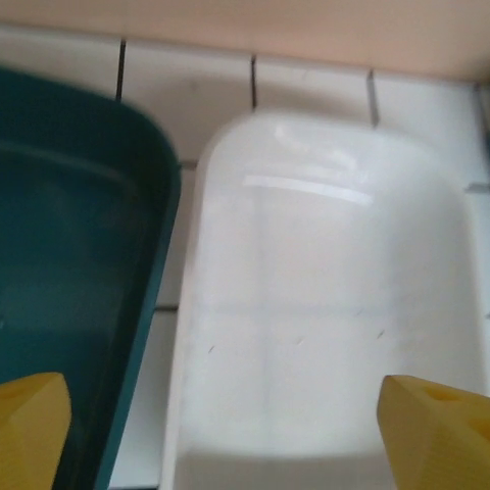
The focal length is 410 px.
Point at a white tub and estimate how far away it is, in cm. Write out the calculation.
Pixel: (332, 306)
Opposite edges: (181, 297), (481, 322)
Size in the image = √((481 - 181)² + (322 - 297)²) = 301 px
True size ≈ 17.9 cm
Distance from the camera = focal length × true size / size in the image = 410 × 17.9 / 301 = 24.4 cm
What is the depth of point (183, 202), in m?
0.27
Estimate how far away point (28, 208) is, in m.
0.25
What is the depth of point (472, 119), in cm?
33.9
